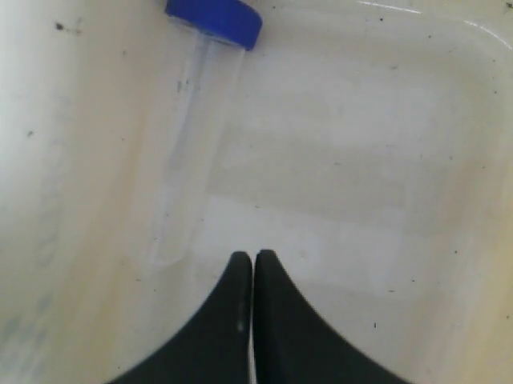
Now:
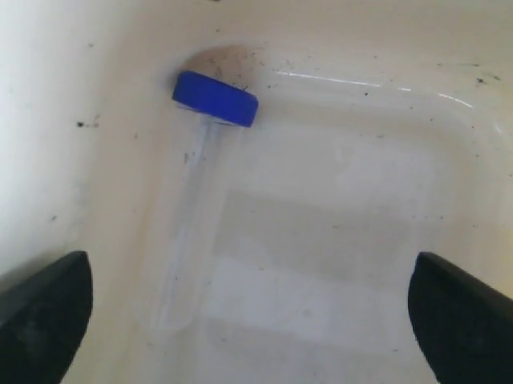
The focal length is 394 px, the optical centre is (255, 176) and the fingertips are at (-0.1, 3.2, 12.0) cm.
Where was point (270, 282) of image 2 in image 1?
[264, 221]
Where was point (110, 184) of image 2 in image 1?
[96, 104]
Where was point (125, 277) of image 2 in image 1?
[113, 211]
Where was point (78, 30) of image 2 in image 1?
out of view
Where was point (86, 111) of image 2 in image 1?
[66, 12]
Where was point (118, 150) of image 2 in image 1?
[105, 66]
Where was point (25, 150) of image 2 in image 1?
out of view
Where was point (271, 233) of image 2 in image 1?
[269, 169]
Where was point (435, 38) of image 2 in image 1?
out of view
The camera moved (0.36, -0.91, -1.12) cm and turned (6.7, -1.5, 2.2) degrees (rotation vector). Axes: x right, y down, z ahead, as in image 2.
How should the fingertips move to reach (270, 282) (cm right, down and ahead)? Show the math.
In image 1: (264, 221)
Lens distortion: small
Corrected for the turn = (264, 221) rotated by (-6.7, 1.5, -2.2) degrees = (277, 268)
Parallax in y = 268 − 282 = -14 px
Pixels from centre = 268 − 176 = 92 px
Depth = (focal length × move down − pixels from centre × move ahead) / parallax = (394 × (-0.91) − 92 × (-1.12)) / (-14) = (-358.54 − (-103.04)) / (-14) = -255.5 / (-14) = 18.2 cm
Right of the camera = (x − centre x) × depth / focal length = (270 − 255) × 18.2 / 394 = 0.7 cm
Down from the camera = (y − centre y) × depth / focal length = (282 − 176) × 18.2 / 394 = 4.9 cm
From the fingertips = (right, down, depth) − fingertips = (0.7, 4.9, 18.2) − (-0.1, 3.2, 12.0) = (0.8, 1.7, 6.2) cm
Between the fingers? no
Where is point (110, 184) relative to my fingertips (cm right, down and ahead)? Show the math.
In image 1: (96, 104)
Lens distortion: small
Corrected for the turn = (96, 104) rotated by (-6.7, 1.5, -2.2) degrees = (108, 157)
Parallax in y = 157 − 184 = -27 px
Pixels from centre = 157 − 176 = -19 px
Depth = (focal length × move down − pixels from centre × move ahead) / parallax = (394 × (-0.91) − (-19) × (-1.12)) / (-27) = (-358.54 − 21.28) / (-27) = -379.82 / (-27) = 14.1 cm
Right of the camera = (x − centre x) × depth / focal length = (110 − 255) × 14.1 / 394 = -5.2 cm
Down from the camera = (y − centre y) × depth / focal length = (184 − 176) × 14.1 / 394 = 0.3 cm
From the fingertips = (right, down, depth) − fingertips = (-5.2, 0.3, 14.1) − (-0.1, 3.2, 12.0) = (-5.1, -2.9, 2.1) cm
Between the fingers? no
